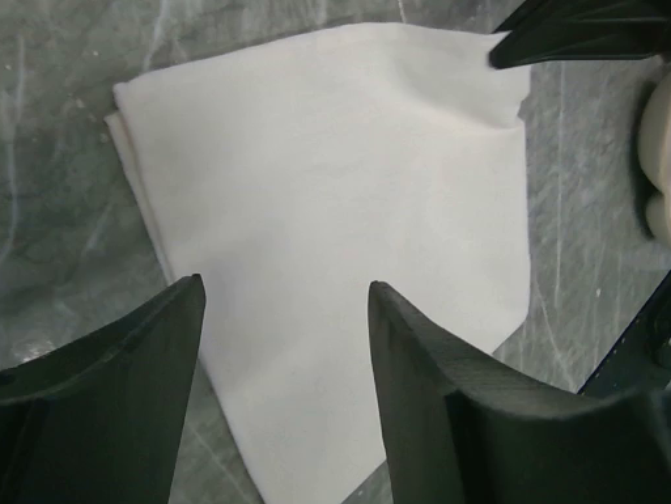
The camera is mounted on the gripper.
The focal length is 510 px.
**Question:** How far does point (466, 301) lie from the point of view of this shot?
A: 0.374 m B: 0.599 m
**Answer:** A

**Question:** depth from camera for point (449, 20)
A: 0.339 m B: 0.569 m C: 0.202 m D: 0.120 m
**Answer:** A

**Question:** For this image, is the camera closer to point (284, 46) or not, when compared with point (32, 204)?
A: Yes B: No
**Answer:** B

**Question:** So how far is point (284, 46) from point (297, 432)?
A: 0.210 m B: 0.935 m C: 0.443 m D: 1.975 m
**Answer:** A

**Question:** Distance of point (297, 432) from the lens?
A: 0.290 m B: 0.606 m
**Answer:** A

**Question:** Estimate depth: point (301, 430).
A: 0.159 m B: 0.292 m C: 0.086 m
**Answer:** B

**Question:** Along the viewing direction, how far away is point (339, 121)?
A: 0.288 m B: 0.594 m
**Answer:** A

